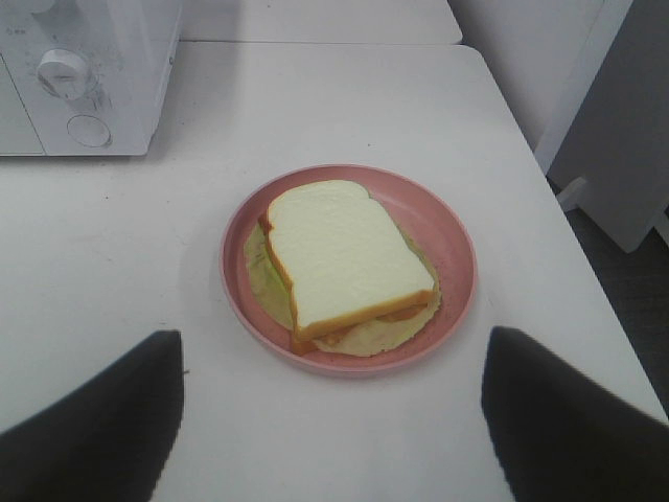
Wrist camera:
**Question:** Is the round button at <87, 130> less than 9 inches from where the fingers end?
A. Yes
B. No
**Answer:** B

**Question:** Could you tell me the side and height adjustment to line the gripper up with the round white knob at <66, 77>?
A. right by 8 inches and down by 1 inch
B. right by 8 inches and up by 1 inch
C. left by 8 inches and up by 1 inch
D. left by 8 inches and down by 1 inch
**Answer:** C

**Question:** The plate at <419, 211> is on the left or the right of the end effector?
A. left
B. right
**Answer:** B

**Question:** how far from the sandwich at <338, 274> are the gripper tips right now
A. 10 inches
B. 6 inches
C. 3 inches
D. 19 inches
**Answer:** A

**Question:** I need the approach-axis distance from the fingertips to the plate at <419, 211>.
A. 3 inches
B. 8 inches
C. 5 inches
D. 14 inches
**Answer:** D

